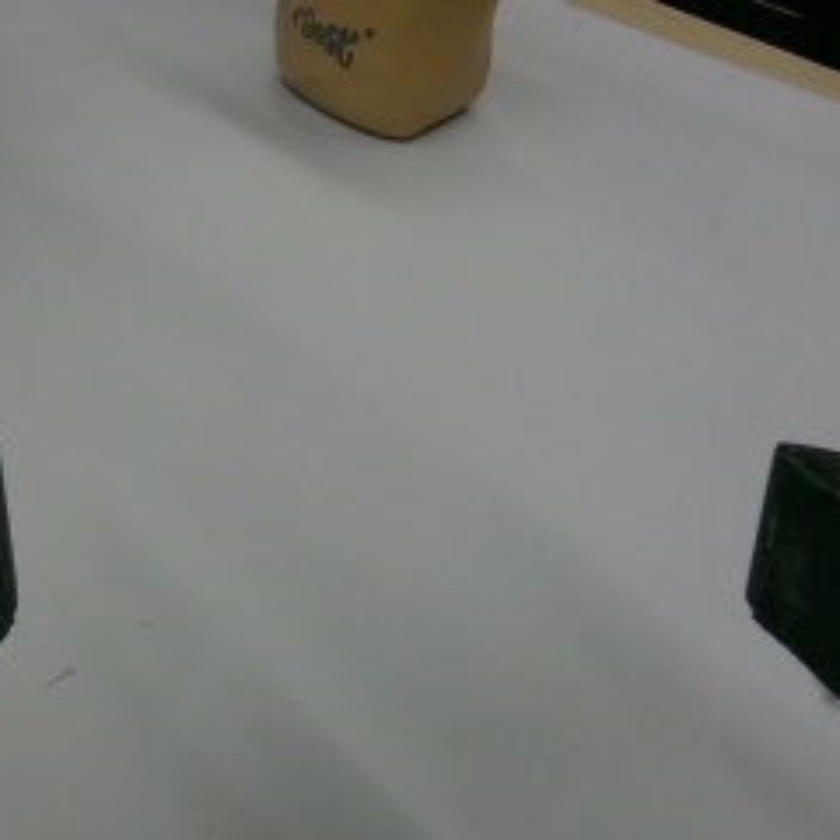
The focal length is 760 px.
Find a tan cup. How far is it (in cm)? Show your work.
Location: (383, 61)
Edges: (281, 70), (488, 70)
Apparent size = 488 − 281 = 207 px
Actual size ≈ 7.9 cm
Distance = focal length × actual size ÷ apparent size = 760 × 7.9 ÷ 207 = 29.0 cm
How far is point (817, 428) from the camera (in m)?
0.205
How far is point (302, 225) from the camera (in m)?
0.251
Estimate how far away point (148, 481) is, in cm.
18.2
